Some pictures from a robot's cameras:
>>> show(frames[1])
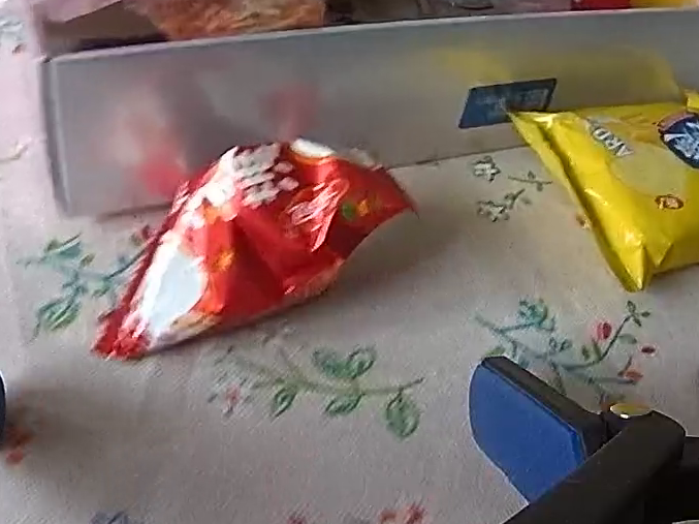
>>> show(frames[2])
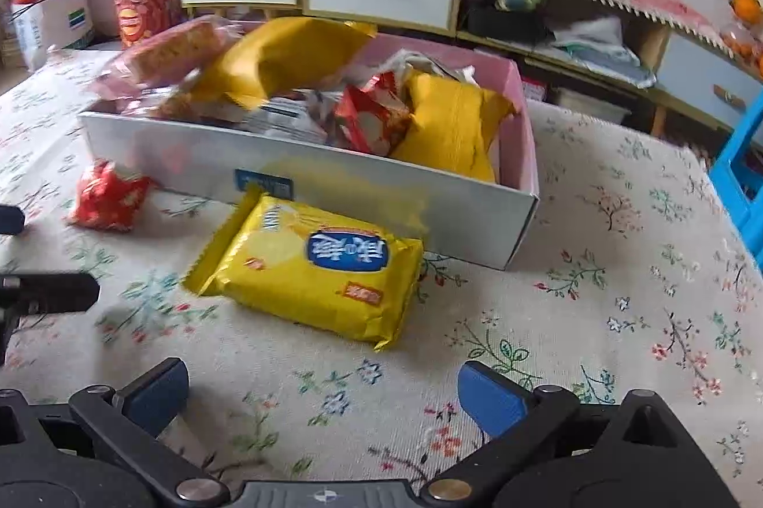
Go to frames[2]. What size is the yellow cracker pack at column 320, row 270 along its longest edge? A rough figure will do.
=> Looks like 9cm.
